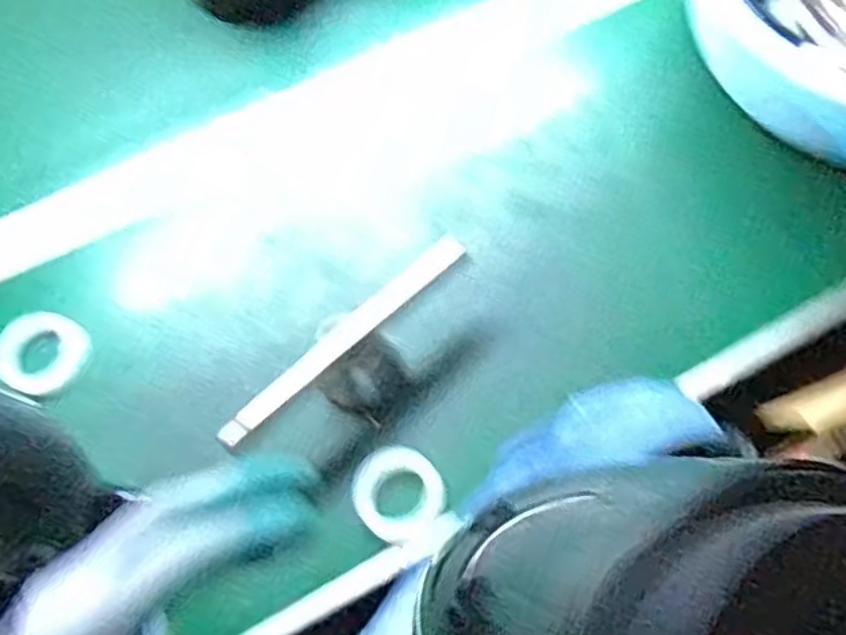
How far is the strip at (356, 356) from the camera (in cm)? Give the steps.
Opposite edges: (229, 451), (460, 242)
Physical span ≈ 20.5 cm
Apparent span = sqrt((460 - 229)^2 + (451 - 242)^2) = 312 px
Focal length ≈ 780 px
Depth = focal length * physical span / apparent span = 780 * 20.5 / 312 = 51.2 cm
